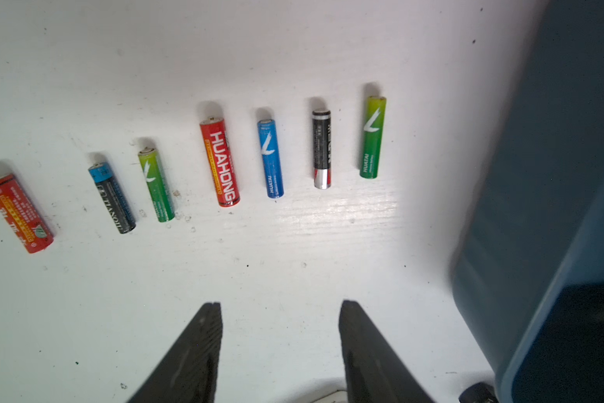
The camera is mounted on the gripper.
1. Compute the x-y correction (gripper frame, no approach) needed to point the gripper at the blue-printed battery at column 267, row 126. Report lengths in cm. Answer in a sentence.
To center the blue-printed battery at column 267, row 126 on the tool axis, the gripper moves 0.9 centimeters to the left and 4.3 centimeters up.
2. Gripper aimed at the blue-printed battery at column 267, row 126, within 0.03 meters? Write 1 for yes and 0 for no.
0
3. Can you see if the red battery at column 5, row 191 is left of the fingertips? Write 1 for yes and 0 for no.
1
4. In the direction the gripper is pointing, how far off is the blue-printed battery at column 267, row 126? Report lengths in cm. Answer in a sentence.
Moving straight along its axis, the tool tip reaches the level of the blue-printed battery at column 267, row 126 after 7.3 centimeters.
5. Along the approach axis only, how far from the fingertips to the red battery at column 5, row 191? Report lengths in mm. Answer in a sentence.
In the pointing direction, the distance still to close between the jaws and the red battery at column 5, row 191 is 68 millimeters.
